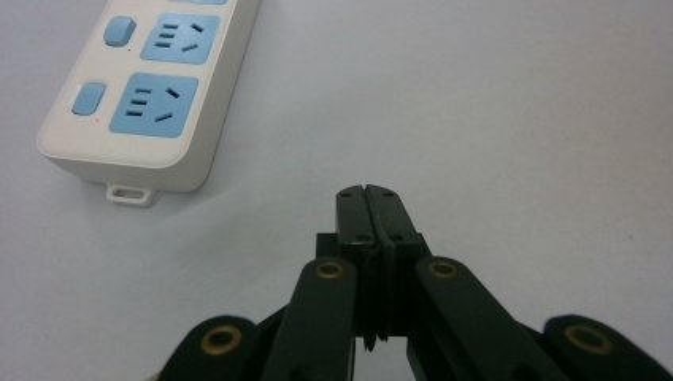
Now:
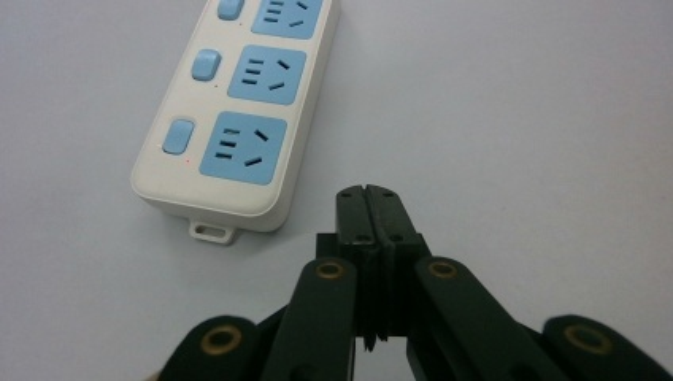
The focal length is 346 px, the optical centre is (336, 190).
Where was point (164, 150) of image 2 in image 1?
[73, 111]
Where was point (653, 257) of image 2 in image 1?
[558, 193]
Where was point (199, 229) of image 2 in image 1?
[118, 193]
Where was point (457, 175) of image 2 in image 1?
[376, 129]
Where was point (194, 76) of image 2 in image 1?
[107, 42]
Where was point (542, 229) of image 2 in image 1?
[456, 173]
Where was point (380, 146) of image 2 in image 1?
[301, 107]
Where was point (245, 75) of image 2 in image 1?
[158, 39]
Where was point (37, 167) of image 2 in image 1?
out of view
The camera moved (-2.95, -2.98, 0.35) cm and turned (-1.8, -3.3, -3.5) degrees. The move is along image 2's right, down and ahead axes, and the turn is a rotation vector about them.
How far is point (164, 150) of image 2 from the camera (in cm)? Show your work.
Same point in image 1: (73, 111)
Lens distortion: small
With the camera's turn undone = (73, 111) rotated by (1.8, 3.3, 3.5) degrees = (107, 88)
Shift in y = 88 - 150 = -62 px
Pixels from centre = 88 - 190 = -102 px
Depth = (focal length * move down - pixels from centre * move ahead) / shift = (346 * (-2.98) - (-102) * 0.35) / (-62) = (-1031.08 - (-35.7)) / (-62) = -995.38 / (-62) = 16.1 cm
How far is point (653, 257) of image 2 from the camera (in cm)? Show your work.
Same point in image 1: (558, 193)
Lens distortion: small
With the camera's turn undone = (558, 193) rotated by (1.8, 3.3, 3.5) degrees = (587, 197)
Shift in x = 587 - 653 = -66 px
Pixels from centre = 587 - 336 = 251 px
Depth = (focal length * move right - pixels from centre * move ahead) / shift = (346 * (-2.95) - 251 * 0.35) / (-66) = (-1020.7 - 87.85) / (-66) = -1108.55 / (-66) = 16.8 cm
